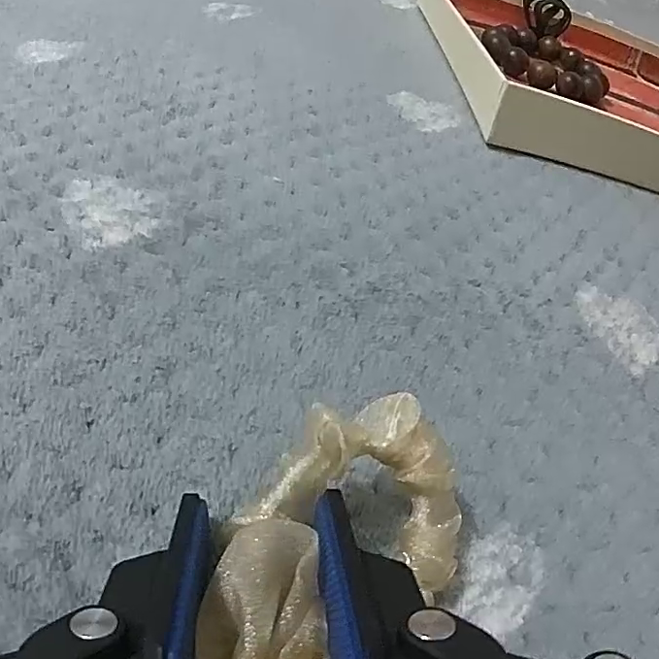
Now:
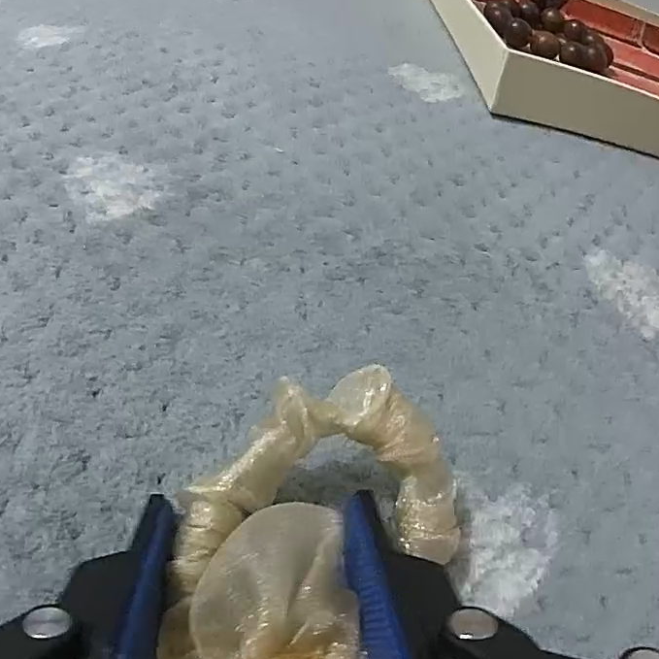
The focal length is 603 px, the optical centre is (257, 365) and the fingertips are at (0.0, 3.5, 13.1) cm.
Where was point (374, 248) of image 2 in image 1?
[369, 283]
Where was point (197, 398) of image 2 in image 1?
[193, 432]
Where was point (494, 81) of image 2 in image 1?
[491, 111]
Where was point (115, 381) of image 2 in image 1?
[110, 413]
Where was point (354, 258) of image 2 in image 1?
[350, 293]
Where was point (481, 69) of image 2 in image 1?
[479, 99]
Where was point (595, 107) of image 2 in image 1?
[590, 140]
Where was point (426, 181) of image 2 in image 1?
[422, 214]
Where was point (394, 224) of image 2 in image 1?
[389, 259]
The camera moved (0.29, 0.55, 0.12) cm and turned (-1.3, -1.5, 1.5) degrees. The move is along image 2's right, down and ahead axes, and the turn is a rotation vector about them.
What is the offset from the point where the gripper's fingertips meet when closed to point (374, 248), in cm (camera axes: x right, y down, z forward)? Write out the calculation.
In image 1: (369, 283)
Lens distortion: too large to triangulate
Depth ≈ 18.7 cm
Right of the camera = (x - centre x) * depth / focal length = (374 - 257) * 18.7 / 603 = 3.6 cm
Down from the camera = (y - centre y) * depth / focal length = (248 - 365) * 18.7 / 603 = -3.6 cm
From the fingertips = (right, down, depth) - fingertips = (3.6, -3.6, 18.7) - (0.0, 3.5, 13.1) = (3.6, -7.1, 5.6) cm
Between the fingers? no
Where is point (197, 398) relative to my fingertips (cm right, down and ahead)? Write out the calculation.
In image 1: (193, 432)
Lens distortion: small
Without the rotation = (193, 432) rotated by (1.3, 1.5, -1.5) degrees = (211, 419)
Disparity in y = 419 - 398 = 21 px
Pixels from centre = 419 - 365 = 54 px
Depth = (focal length * move down - pixels from centre * move ahead) / disparity = (603 * 0.55 - 54 * 0.12) / 21 = (331.65 - 6.48) / 21 = 325.17 / 21 = 15.5 cm
Right of the camera = (x - centre x) * depth / focal length = (197 - 257) * 15.5 / 603 = -1.5 cm
Down from the camera = (y - centre y) * depth / focal length = (398 - 365) * 15.5 / 603 = 0.8 cm
From the fingertips = (right, down, depth) - fingertips = (-1.5, 0.8, 15.5) - (0.0, 3.5, 13.1) = (-1.5, -2.7, 2.4) cm
Between the fingers? no
